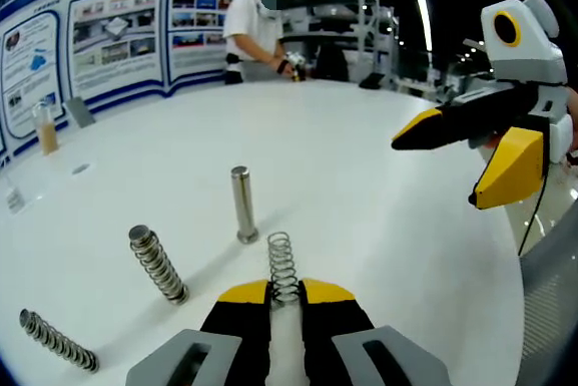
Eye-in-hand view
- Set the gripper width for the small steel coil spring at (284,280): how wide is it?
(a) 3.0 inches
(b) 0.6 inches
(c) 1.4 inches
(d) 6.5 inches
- b
